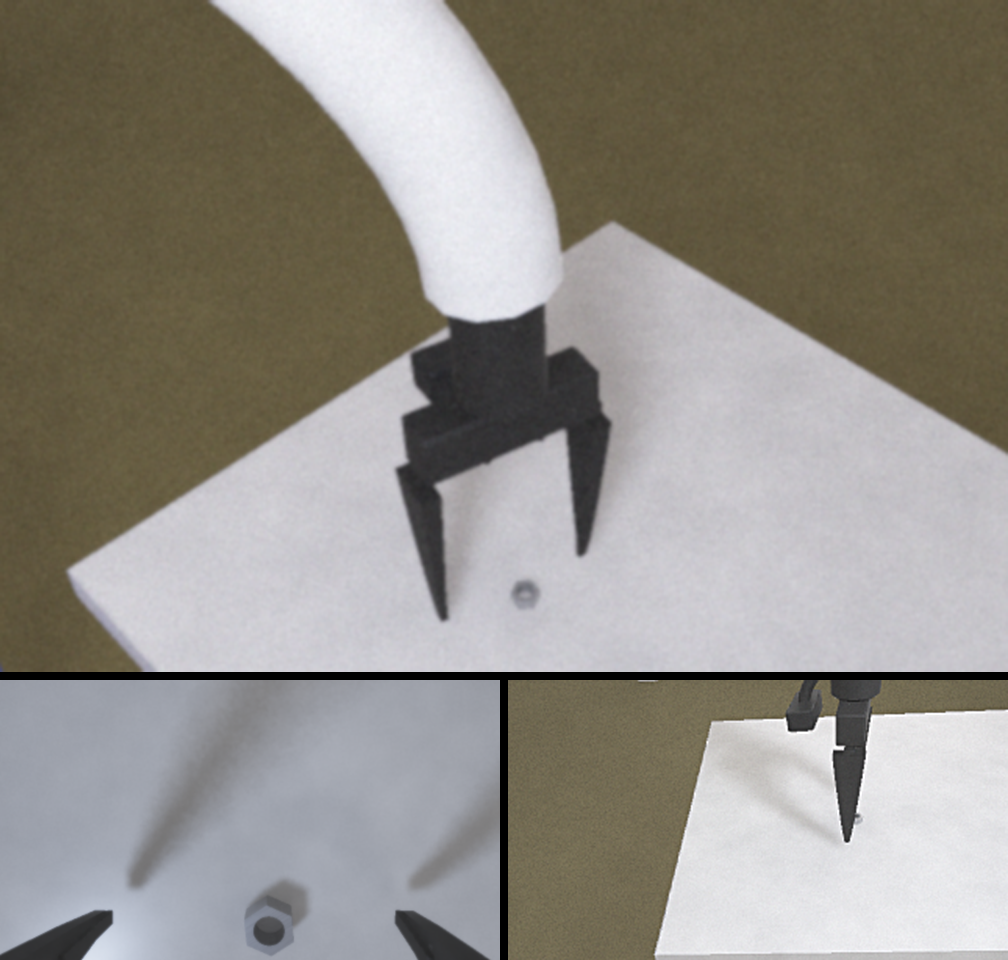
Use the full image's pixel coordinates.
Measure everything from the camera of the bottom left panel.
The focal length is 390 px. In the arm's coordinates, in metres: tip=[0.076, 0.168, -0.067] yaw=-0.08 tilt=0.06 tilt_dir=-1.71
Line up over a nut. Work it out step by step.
Nut: at (265, 938)
Spot straight below the gripper: (253, 914)
Offset right in the image ≈ 0.004 m
Offset up in the image ≈ -0.011 m
Image right, in the arm's axes = (cos(yaw), sin(yaw)) = (cos(-0.08), sin(-0.08)) = (0.997, -0.080)
Image up, in the arm's axes = (-sin(yaw), cos(yaw)) = (0.080, 0.997)
Move = offset right × image right + offset up × image up = 0.004 × (0.997, -0.080) + (-0.011) × (0.080, 0.997) = (0.003, -0.011) m
Target = tip + move = (0.076, 0.168) + (0.003, -0.011) = (0.079, 0.157) m
Distance to move = √(0.003² + (-0.011)²) = 0.011 m
Lined up before moving (within 0.02 m)? 0.011 < 0.02, so yes
